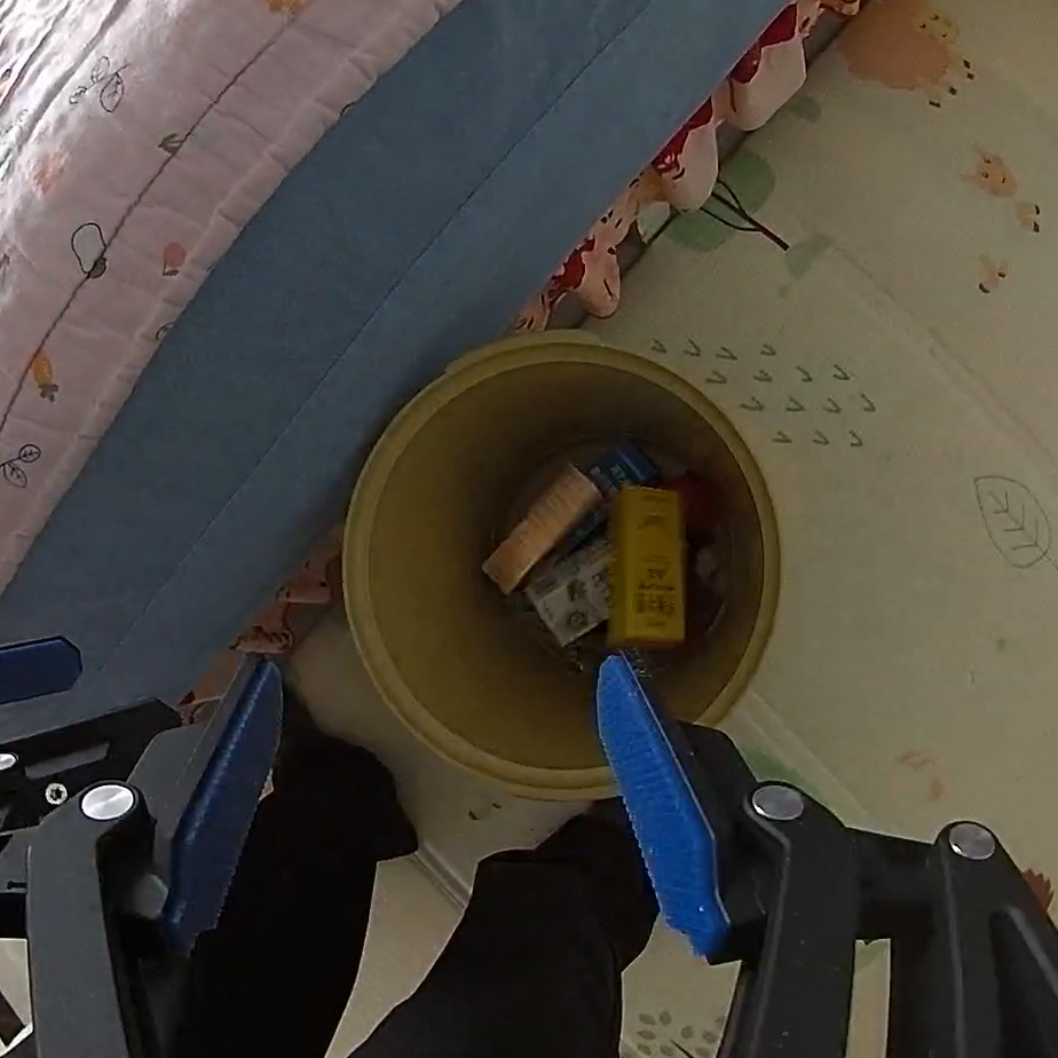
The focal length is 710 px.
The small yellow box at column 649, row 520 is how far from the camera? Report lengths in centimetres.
54.5

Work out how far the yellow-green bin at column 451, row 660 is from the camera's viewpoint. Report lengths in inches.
20.9

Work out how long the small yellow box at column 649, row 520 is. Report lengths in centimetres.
12.8

